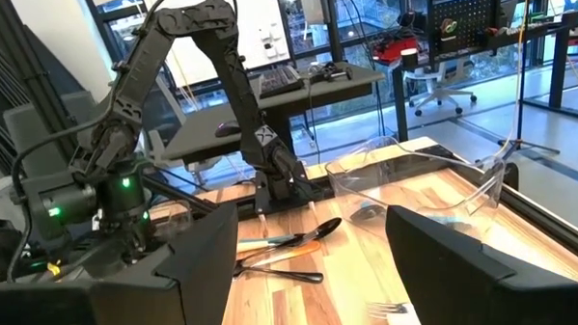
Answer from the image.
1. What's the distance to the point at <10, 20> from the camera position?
498mm
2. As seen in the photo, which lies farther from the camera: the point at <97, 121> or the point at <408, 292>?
the point at <97, 121>
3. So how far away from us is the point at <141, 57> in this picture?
432mm
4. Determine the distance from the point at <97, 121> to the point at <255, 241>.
328mm
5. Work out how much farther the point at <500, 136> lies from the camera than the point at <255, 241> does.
1981mm
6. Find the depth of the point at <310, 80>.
1097mm
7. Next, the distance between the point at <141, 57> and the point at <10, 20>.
262mm
